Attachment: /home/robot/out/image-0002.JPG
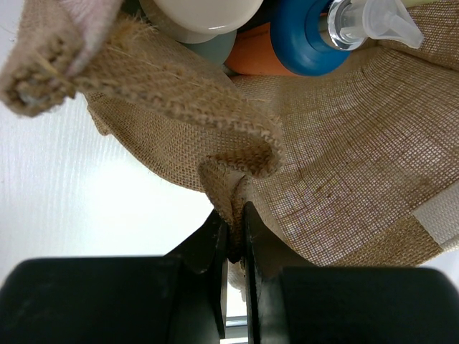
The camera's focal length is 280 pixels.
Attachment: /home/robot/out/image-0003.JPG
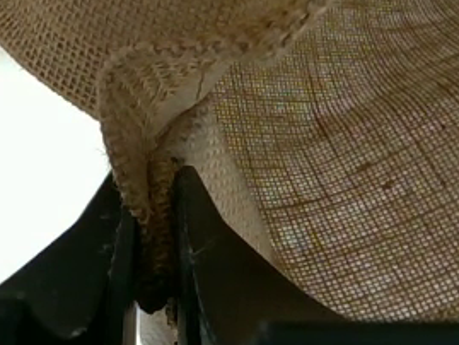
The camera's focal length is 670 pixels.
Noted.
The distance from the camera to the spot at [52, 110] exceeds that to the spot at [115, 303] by 23.4cm.
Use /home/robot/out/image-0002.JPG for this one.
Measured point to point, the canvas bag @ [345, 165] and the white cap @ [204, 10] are 18.2cm apart.
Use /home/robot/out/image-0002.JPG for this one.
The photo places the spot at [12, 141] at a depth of 25.0cm.
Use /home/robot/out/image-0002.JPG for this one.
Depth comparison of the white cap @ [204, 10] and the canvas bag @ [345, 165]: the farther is the canvas bag.
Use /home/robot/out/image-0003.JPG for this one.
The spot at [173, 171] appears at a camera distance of 13.5cm.
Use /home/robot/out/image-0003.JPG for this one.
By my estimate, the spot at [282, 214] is 25.6cm from the camera.
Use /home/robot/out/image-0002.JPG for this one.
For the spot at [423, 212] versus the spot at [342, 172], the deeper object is the spot at [342, 172].
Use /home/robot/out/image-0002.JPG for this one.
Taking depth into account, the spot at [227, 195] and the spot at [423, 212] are 14.4cm apart.
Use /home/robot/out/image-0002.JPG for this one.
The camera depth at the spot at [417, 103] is 22.1cm.
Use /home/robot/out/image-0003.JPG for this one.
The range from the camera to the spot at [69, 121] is 32.3cm.
